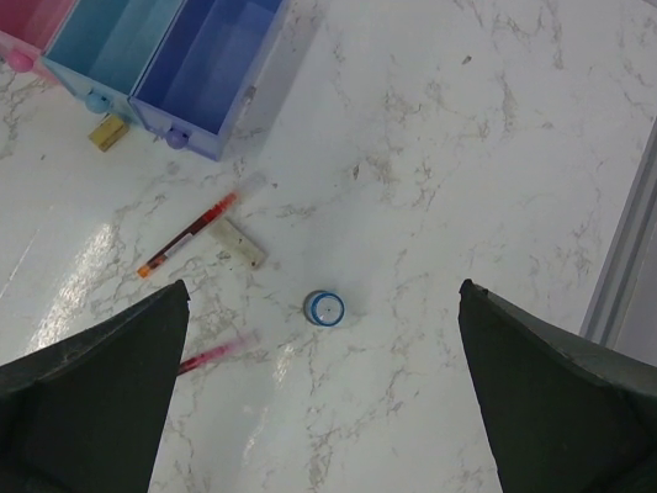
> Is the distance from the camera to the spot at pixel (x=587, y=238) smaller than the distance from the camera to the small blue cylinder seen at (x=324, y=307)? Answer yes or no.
No
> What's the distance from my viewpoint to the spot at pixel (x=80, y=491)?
8.8 centimetres
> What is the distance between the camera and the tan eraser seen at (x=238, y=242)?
44.3 centimetres
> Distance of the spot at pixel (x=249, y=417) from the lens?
44.0 centimetres
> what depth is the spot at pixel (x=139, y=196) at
44.5 centimetres
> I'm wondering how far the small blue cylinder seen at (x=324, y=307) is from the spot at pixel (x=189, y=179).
18.0 centimetres
